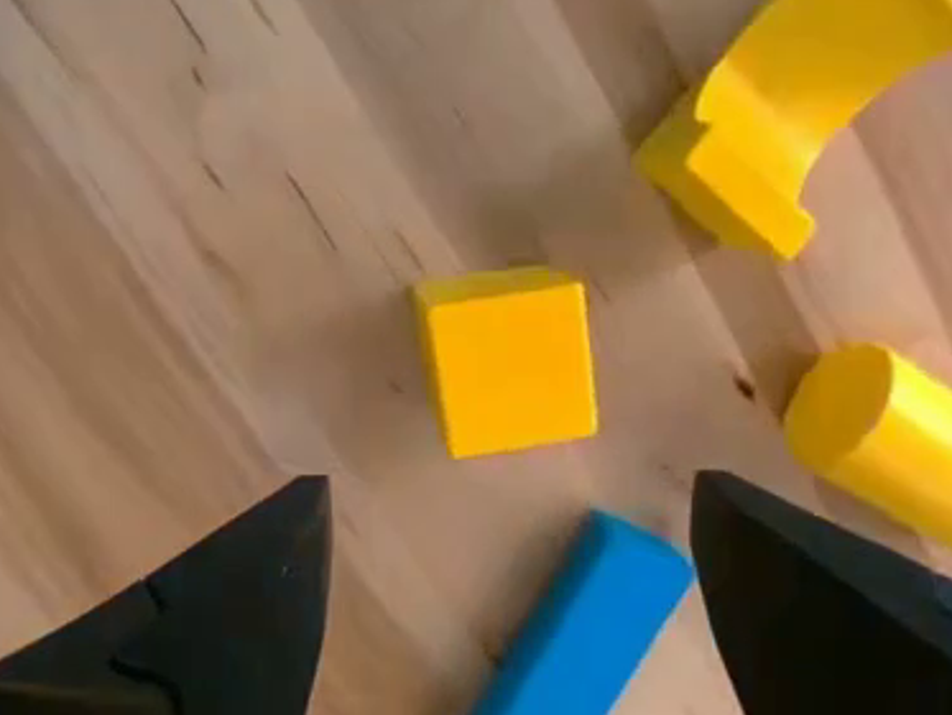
**From the camera's view, to catch the yellow cube at pixel x=506, y=361 before it topples sideways into the yellow arch, put the support on its right or left side?**
right

**To get the yellow arch out of the picture by the longest sideways route, do I slide it left or right?**
left

**Starting from the centre of the picture, which direction leads toward the yellow cylinder at pixel x=937, y=458, left or right?**
right

**To grab the blue bar from the side while staying clear of the yellow cylinder at pixel x=937, y=458, approach from its left or right side, camera's view?**
left

